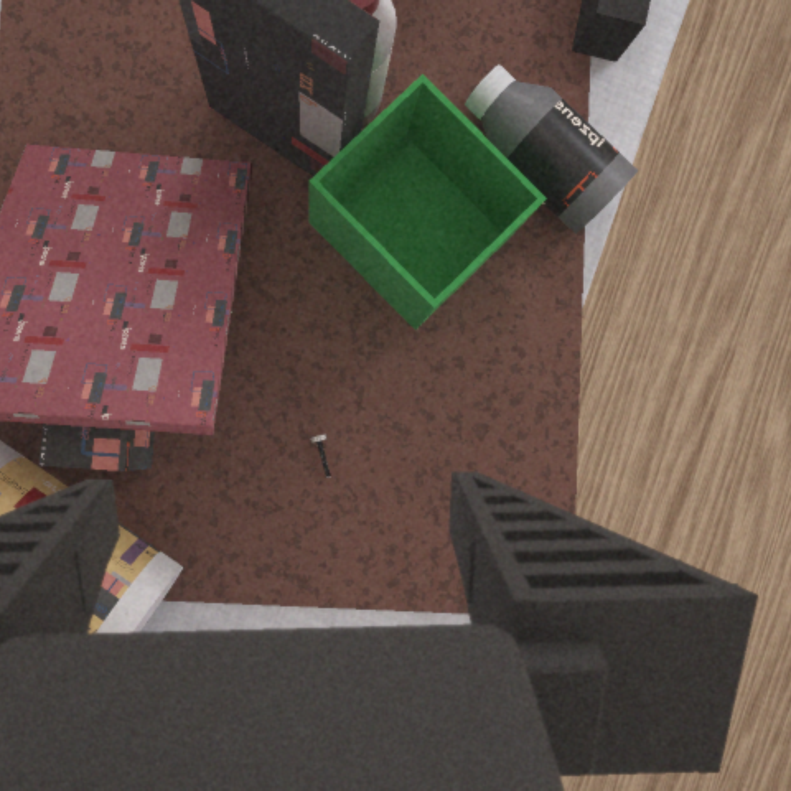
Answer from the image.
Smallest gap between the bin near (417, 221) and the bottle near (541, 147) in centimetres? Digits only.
2.0
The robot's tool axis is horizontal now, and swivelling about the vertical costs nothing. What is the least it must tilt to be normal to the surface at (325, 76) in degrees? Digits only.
0
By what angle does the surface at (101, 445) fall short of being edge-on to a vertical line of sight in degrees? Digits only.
90
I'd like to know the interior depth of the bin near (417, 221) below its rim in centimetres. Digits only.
7.5
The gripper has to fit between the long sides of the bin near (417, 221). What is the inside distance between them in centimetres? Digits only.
7.7
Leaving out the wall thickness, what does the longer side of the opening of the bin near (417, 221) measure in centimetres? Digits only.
8.6
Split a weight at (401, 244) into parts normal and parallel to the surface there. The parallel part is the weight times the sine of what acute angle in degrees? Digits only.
0
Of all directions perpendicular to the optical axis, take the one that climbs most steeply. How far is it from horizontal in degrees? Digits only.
7
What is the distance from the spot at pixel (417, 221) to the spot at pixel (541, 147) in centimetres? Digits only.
8.4
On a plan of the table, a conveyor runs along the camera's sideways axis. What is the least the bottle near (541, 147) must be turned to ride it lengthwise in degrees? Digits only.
43
